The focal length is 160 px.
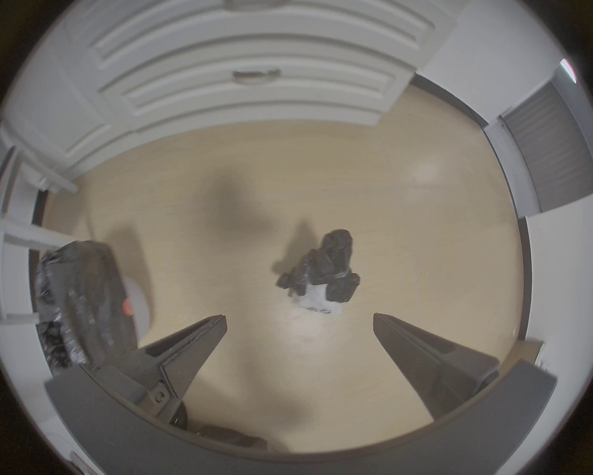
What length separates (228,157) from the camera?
390 mm

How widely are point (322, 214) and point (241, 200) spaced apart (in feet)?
0.664

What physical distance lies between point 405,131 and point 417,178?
0.765ft

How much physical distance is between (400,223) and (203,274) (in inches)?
21.12

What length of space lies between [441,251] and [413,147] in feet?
1.356

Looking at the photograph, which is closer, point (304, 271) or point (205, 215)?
point (304, 271)

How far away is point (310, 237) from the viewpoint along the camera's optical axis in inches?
14.81

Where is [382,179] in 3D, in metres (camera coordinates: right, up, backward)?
(0.263, 0.179, -0.437)

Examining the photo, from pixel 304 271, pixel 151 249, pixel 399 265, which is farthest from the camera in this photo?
pixel 399 265

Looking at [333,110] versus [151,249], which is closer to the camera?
[151,249]

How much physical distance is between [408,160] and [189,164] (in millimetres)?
716

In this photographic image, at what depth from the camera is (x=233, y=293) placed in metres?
0.332

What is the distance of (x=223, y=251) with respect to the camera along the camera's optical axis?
0.346 metres

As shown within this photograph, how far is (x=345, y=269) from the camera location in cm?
21.5

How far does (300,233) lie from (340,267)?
17.3 centimetres

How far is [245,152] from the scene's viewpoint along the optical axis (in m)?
0.398

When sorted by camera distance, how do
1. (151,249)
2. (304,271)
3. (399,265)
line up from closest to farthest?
(304,271)
(151,249)
(399,265)

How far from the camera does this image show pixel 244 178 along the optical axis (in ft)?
1.257

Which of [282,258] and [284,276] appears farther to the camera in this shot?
[282,258]

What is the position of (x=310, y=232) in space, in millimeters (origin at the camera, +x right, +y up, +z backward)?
(34, 13, -378)

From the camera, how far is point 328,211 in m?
0.394

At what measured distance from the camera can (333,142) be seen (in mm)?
439

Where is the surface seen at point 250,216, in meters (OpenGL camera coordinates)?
(-0.107, 0.051, -0.368)
